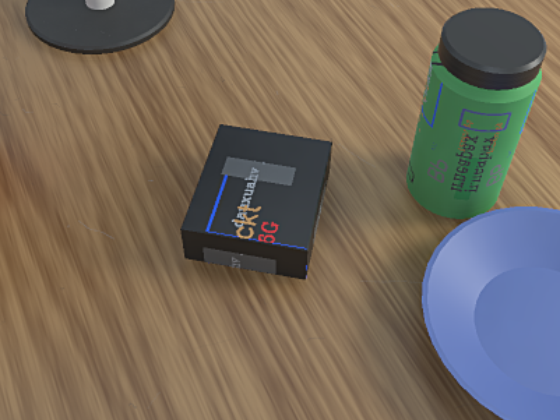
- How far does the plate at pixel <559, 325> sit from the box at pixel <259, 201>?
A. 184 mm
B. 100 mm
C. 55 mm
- A
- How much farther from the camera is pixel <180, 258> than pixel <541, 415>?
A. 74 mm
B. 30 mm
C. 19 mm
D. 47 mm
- A
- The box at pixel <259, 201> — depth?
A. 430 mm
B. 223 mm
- A
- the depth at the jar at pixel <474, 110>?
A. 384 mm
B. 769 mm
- A
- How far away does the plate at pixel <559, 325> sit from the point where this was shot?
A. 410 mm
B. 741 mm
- A
